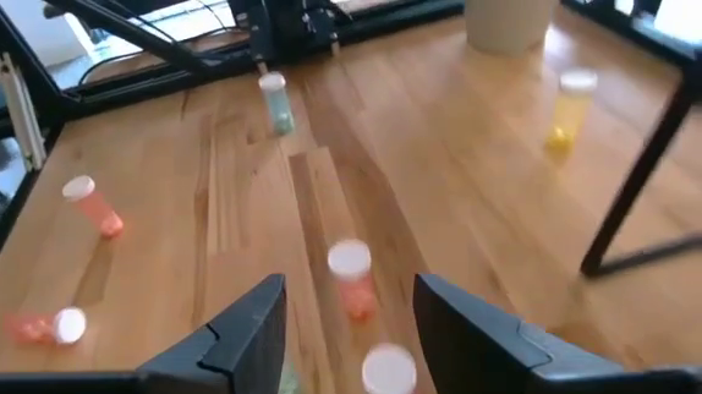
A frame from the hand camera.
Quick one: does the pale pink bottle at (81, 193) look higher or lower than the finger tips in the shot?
The pale pink bottle at (81, 193) is higher in the shot.
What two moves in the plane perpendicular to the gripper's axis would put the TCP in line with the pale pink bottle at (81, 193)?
Shift 22.1 centimetres to the left and 4.4 centimetres down.
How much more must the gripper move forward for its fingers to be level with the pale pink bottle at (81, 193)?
23.8 centimetres more.
